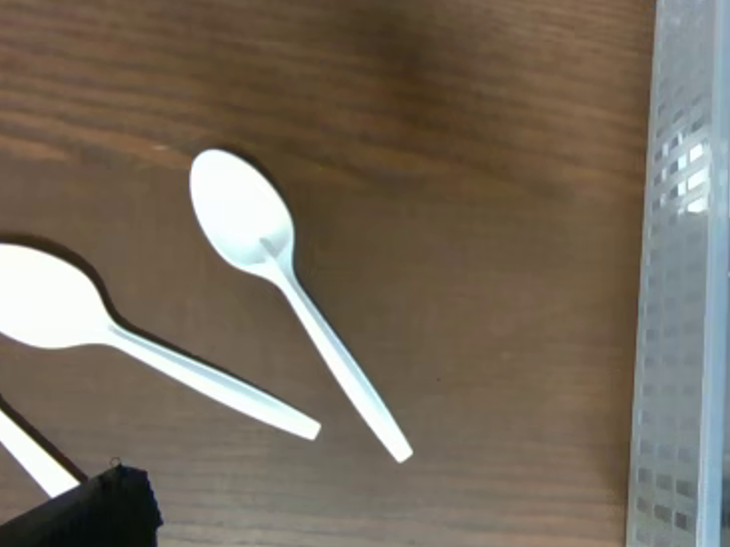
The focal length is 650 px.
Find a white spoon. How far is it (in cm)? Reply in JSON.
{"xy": [244, 216], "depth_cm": 30.5}
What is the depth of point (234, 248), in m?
0.303
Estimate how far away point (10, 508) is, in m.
0.271
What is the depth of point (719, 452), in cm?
24.6
